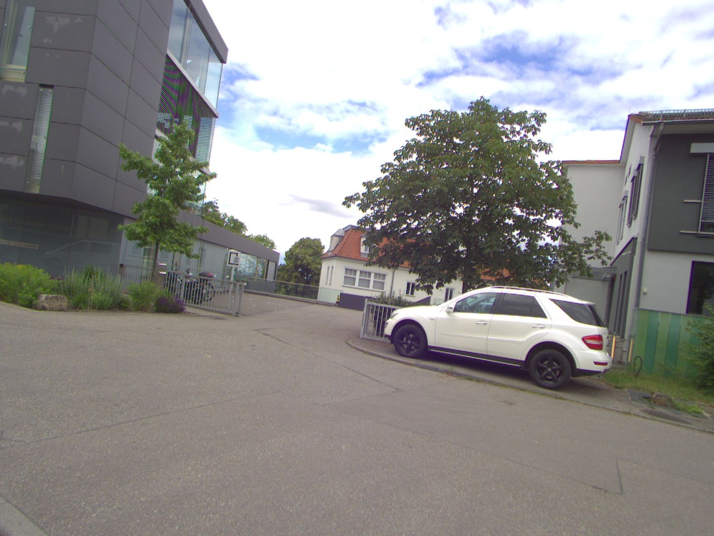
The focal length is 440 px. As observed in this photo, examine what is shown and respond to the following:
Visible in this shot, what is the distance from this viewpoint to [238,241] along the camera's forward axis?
105ft

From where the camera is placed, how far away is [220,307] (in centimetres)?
1718

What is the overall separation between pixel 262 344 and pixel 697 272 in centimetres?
1579

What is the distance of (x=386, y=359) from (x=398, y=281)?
3159cm

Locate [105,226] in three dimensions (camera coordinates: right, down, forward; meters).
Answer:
(-9.49, -1.51, 16.61)

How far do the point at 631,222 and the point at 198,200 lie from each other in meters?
16.0

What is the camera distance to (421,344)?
9.58 meters

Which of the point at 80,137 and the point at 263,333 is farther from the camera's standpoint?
the point at 80,137

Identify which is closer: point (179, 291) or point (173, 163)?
point (173, 163)

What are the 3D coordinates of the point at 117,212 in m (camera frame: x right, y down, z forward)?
(-8.59, -1.88, 15.75)

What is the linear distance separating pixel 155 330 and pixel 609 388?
9437mm

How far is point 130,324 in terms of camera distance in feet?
30.2

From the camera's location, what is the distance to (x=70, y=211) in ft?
54.4

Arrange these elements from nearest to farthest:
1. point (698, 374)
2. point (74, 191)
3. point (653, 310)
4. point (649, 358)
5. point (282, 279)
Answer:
1. point (698, 374)
2. point (649, 358)
3. point (74, 191)
4. point (653, 310)
5. point (282, 279)

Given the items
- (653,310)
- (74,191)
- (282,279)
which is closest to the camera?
(74,191)

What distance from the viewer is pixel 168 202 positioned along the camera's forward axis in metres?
12.0

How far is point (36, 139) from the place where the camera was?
13.4 metres

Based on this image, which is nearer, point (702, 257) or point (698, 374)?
point (698, 374)

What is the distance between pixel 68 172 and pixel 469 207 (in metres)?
11.9

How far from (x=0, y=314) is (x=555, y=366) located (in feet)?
34.5

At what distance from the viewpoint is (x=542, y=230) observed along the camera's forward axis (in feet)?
41.8

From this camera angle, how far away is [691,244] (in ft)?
45.5

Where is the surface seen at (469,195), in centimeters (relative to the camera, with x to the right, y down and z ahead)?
(301, -187, 1188)
